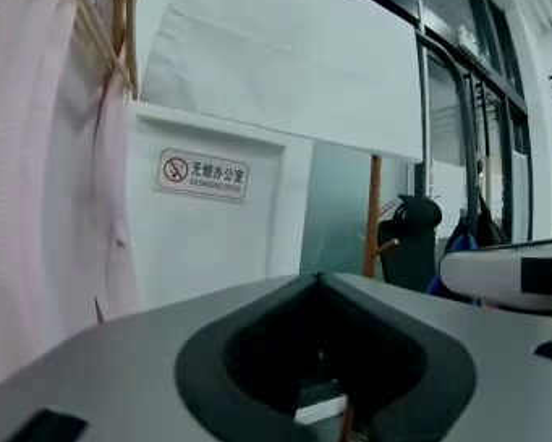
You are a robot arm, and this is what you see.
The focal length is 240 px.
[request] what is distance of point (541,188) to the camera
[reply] around 1.82 m
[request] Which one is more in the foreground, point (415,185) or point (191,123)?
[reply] point (191,123)
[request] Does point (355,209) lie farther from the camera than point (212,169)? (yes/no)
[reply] yes
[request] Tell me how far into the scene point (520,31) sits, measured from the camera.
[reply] around 1.94 m
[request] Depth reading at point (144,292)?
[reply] around 0.68 m
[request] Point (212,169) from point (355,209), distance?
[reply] around 0.87 m
